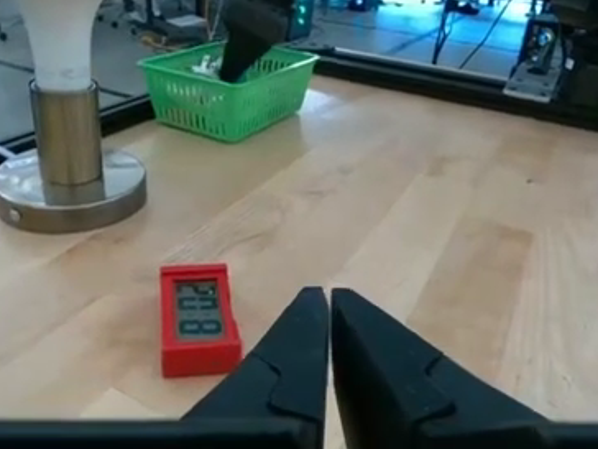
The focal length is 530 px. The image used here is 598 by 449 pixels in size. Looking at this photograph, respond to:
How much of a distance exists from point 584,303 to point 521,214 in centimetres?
10.2

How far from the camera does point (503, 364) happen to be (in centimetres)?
25.1

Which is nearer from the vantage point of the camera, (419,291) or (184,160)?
(419,291)

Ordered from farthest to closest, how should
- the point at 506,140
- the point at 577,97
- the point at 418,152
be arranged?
the point at 577,97, the point at 506,140, the point at 418,152

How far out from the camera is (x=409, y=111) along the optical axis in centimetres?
58.2

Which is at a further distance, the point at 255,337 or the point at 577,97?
the point at 577,97

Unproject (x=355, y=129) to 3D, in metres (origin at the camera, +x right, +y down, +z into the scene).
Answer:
(0.054, -0.092, 0.516)

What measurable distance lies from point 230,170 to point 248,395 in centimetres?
35.9

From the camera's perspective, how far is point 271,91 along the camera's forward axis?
0.483 meters

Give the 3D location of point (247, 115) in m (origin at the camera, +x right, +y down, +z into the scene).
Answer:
(-0.045, -0.094, 0.460)

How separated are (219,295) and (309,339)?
0.601 ft

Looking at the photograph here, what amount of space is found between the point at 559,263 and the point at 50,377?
29.0 cm

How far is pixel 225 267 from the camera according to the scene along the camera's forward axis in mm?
272

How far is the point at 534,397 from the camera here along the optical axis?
0.235 m

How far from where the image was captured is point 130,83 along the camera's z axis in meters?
3.226

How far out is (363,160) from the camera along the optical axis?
17.78 inches

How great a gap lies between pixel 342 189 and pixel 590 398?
21.4 centimetres

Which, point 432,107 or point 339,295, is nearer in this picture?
point 339,295

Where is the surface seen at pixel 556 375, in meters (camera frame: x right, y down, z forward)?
(0.117, 0.069, 0.248)

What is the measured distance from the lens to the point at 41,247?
0.980 ft

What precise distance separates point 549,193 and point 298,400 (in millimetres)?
413

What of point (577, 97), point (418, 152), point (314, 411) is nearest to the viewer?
point (314, 411)

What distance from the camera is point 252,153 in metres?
0.444
